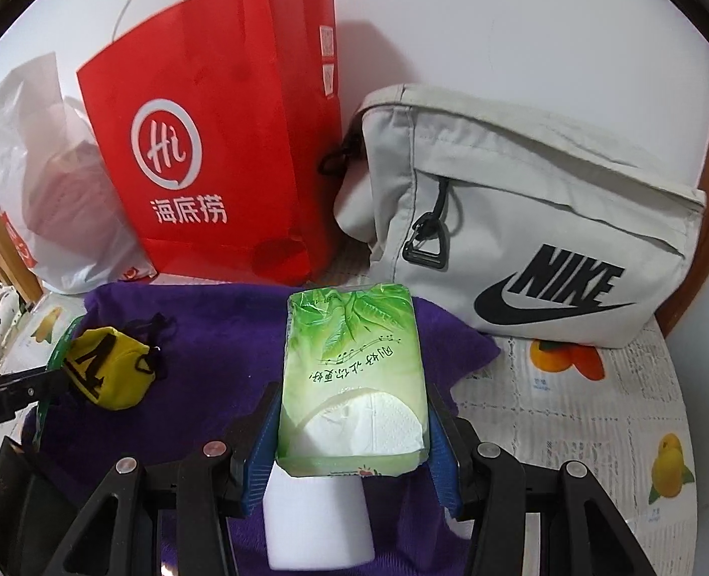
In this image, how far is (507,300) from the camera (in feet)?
0.674

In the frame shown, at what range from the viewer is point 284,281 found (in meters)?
0.278

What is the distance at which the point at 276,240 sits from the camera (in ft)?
0.818

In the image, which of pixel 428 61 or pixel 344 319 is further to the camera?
pixel 428 61

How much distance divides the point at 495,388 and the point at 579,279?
0.104 m

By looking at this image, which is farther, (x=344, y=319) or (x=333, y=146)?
(x=333, y=146)

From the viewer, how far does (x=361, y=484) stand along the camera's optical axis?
13.5cm

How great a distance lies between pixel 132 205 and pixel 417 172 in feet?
0.933

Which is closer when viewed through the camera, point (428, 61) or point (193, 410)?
point (193, 410)

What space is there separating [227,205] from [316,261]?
0.306 feet

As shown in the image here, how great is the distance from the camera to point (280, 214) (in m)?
0.232

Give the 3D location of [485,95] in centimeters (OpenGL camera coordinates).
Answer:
(12.8, 19.2, -24.2)

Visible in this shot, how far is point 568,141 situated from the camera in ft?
0.515

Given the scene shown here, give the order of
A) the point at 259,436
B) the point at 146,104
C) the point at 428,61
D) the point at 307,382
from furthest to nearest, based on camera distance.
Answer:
the point at 428,61
the point at 146,104
the point at 307,382
the point at 259,436

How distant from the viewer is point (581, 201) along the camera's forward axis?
16.5 centimetres

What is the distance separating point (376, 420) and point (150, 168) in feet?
0.902

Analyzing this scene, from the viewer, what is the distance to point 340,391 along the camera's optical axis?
97 mm

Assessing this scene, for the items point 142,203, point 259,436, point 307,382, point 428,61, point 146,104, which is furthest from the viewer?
point 142,203

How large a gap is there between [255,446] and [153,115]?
0.829ft

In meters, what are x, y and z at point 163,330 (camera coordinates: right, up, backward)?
(-0.175, -0.036, -0.243)

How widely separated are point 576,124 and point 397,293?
0.249m

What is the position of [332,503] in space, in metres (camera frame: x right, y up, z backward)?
(-0.010, -0.099, -0.118)

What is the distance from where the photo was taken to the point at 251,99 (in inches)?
6.71
